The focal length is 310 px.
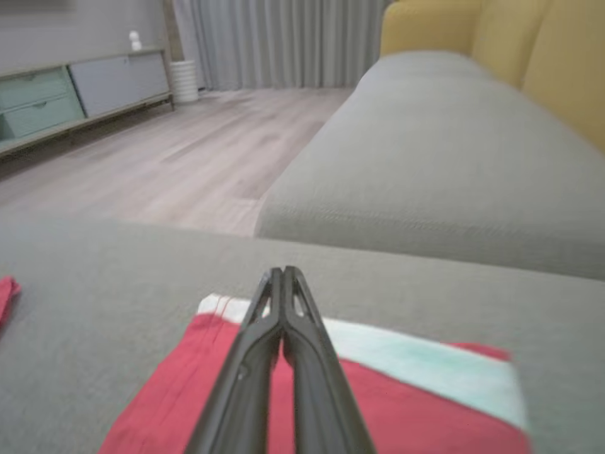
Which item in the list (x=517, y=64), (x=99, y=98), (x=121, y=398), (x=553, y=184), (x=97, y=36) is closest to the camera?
(x=121, y=398)

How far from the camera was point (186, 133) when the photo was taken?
6.961 feet

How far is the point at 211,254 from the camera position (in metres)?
0.289

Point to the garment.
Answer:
[429,428]

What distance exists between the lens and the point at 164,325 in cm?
20.3

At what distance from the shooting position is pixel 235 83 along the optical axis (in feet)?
11.753

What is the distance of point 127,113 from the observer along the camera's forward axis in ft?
9.117

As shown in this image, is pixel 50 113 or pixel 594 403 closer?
pixel 594 403

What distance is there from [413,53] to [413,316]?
2327mm

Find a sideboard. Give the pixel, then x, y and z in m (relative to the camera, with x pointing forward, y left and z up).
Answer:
(33, 107), at (1.647, 1.507, 0.676)

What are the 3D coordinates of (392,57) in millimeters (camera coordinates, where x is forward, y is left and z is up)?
(2000, -540, 1023)

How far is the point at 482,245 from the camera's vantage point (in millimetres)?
389

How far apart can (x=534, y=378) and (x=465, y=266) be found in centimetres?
11.6

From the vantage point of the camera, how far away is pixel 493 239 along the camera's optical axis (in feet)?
1.267

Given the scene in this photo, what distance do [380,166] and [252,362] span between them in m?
0.459

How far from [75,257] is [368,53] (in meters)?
3.406

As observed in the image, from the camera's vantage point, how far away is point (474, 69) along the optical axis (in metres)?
1.407

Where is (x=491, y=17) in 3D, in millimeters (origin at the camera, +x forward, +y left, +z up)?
(1767, -1000, 1112)

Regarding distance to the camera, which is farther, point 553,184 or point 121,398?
point 553,184
